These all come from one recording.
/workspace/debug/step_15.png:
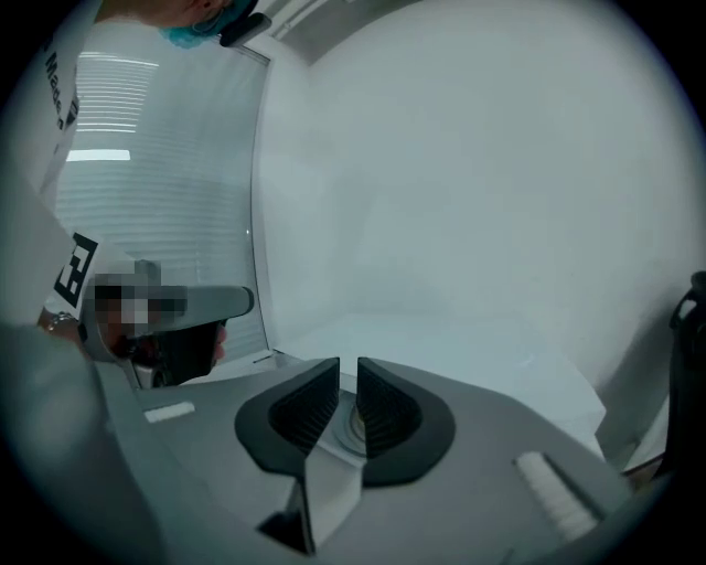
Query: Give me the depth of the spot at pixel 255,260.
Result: Around 50 cm.
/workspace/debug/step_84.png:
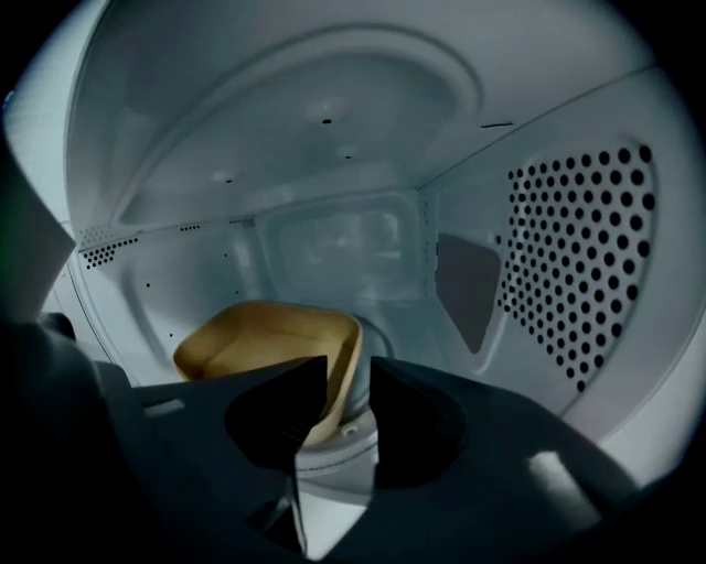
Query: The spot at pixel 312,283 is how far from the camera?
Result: Around 29 cm.
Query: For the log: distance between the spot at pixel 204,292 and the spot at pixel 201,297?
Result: Around 1 cm.
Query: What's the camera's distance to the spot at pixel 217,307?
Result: Around 20 cm.
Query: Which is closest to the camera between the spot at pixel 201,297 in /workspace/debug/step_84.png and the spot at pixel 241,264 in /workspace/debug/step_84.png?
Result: The spot at pixel 201,297 in /workspace/debug/step_84.png.
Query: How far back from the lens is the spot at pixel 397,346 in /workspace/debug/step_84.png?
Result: Around 20 cm.
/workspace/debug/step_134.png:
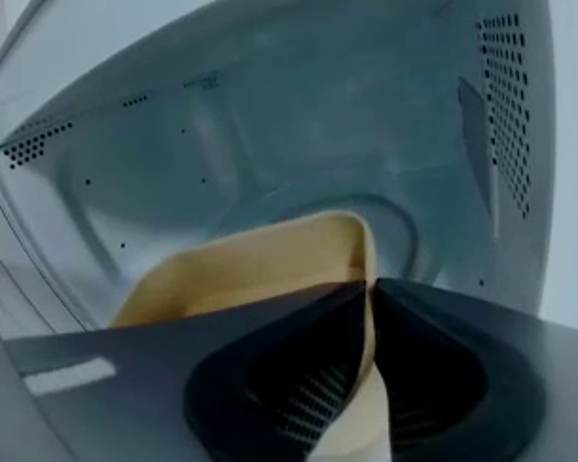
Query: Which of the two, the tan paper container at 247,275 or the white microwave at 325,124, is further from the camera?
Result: The white microwave.
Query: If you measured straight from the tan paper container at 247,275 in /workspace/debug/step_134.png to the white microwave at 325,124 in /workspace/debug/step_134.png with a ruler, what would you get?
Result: Around 22 cm.
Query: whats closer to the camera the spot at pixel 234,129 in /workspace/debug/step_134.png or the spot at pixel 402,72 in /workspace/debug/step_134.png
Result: The spot at pixel 402,72 in /workspace/debug/step_134.png.
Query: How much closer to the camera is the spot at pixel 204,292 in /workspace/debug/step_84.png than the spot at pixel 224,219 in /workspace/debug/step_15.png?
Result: 24 cm.
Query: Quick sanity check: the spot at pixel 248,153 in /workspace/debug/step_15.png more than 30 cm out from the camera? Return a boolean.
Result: True
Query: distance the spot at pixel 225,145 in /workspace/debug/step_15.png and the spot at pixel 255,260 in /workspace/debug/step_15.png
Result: Around 43 cm.
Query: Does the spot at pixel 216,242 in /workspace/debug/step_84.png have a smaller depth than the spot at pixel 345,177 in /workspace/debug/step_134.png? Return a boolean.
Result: True
